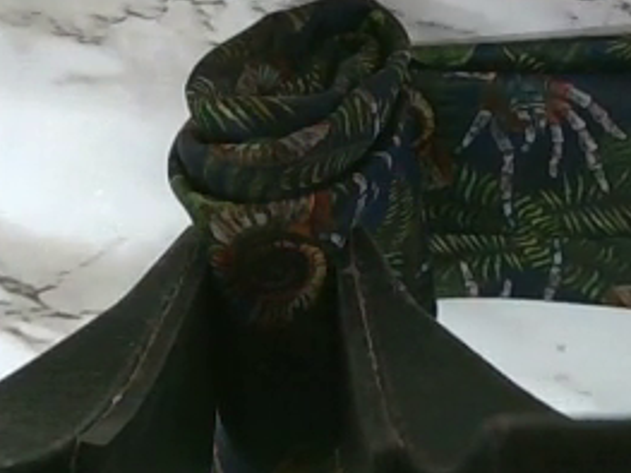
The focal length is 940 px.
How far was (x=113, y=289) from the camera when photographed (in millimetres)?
224

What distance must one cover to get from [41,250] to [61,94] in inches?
1.68

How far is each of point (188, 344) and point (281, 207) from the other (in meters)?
0.023

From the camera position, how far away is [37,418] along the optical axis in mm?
79

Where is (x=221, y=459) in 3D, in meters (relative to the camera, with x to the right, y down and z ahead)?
(-0.014, 0.032, 0.141)

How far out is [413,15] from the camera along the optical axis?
0.171 m

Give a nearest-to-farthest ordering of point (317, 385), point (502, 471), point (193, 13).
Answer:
point (502, 471) < point (317, 385) < point (193, 13)

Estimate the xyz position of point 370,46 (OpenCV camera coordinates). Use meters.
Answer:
(0.009, -0.031, 0.151)

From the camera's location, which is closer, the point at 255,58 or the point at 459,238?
the point at 255,58

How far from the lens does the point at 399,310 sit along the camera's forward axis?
10.8 centimetres

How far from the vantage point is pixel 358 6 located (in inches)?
6.11

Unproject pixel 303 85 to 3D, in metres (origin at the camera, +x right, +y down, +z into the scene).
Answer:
(-0.002, -0.023, 0.141)

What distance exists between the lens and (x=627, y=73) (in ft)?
0.531

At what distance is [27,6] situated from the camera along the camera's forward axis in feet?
0.618

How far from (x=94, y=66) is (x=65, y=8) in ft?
0.043

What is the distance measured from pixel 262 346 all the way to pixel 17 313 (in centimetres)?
12.6

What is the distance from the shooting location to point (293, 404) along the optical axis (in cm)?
13.3

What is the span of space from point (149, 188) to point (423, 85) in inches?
2.68

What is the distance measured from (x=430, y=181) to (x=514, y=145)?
0.058 ft

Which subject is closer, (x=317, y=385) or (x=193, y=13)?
(x=317, y=385)

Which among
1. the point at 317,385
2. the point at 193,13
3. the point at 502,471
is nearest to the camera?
the point at 502,471

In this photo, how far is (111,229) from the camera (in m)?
0.215

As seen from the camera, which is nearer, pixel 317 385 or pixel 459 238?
pixel 317 385
